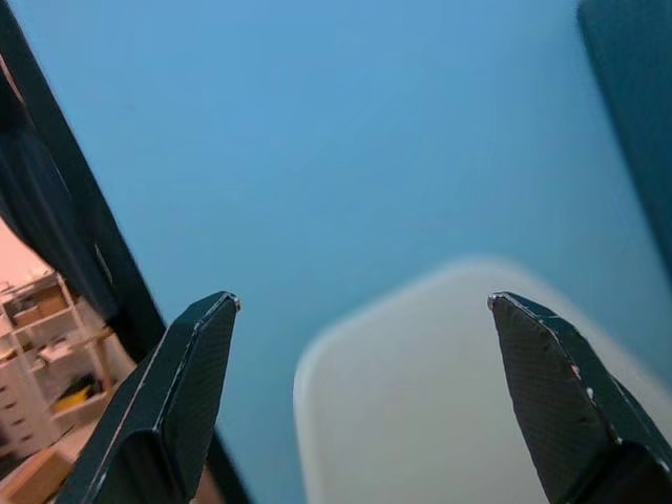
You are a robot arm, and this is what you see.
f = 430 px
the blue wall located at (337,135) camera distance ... 359 mm
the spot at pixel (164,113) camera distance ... 348 mm
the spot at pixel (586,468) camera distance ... 72 mm
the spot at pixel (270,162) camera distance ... 355 mm
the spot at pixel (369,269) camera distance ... 365 mm
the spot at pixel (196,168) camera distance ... 350 mm
